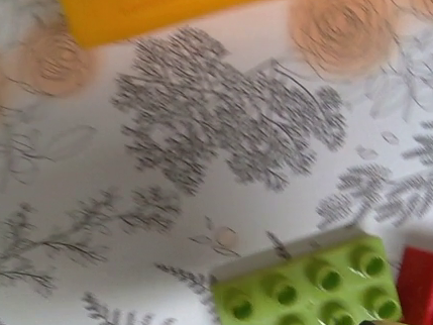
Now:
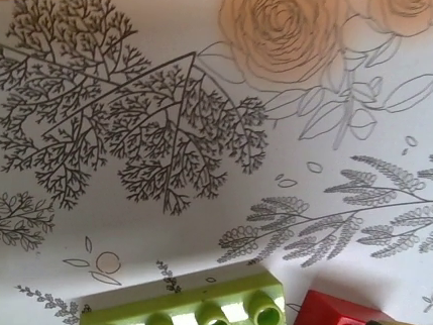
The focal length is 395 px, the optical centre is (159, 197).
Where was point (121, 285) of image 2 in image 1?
[239, 256]
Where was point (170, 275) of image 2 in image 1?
[279, 243]
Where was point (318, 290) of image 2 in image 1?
[414, 246]
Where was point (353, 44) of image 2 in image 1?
[404, 33]
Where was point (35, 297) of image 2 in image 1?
[170, 272]
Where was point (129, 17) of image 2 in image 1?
[221, 43]
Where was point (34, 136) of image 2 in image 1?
[159, 141]
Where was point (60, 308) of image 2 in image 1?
[190, 280]
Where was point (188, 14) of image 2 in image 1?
[265, 32]
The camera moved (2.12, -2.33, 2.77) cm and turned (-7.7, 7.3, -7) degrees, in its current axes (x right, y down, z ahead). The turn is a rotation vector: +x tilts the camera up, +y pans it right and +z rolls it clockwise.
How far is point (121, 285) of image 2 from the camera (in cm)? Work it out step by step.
Same point in image 1: (239, 256)
Lens distortion: small
Corrected for the turn = (239, 256) rotated by (7.7, -7.3, 7) degrees = (183, 208)
Shift in y = 208 - 285 = -77 px
Pixels from centre = 208 - 197 = 11 px
Depth = (focal length × move down - pixels from centre × move ahead) / shift = (395 × (-2.33) - 11 × 2.77) / (-77) = (-920.35 - 30.47) / (-77) = -950.82 / (-77) = 12.3 cm
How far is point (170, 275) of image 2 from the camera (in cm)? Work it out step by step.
Same point in image 1: (279, 243)
Lens distortion: small
Corrected for the turn = (279, 243) rotated by (7.7, -7.3, 7) degrees = (222, 200)
Shift in y = 200 - 275 = -75 px
Pixels from centre = 200 - 197 = 3 px
Depth = (focal length × move down - pixels from centre × move ahead) / shift = (395 × (-2.33) - 3 × 2.77) / (-75) = (-920.35 - 8.31) / (-75) = -928.66 / (-75) = 12.4 cm
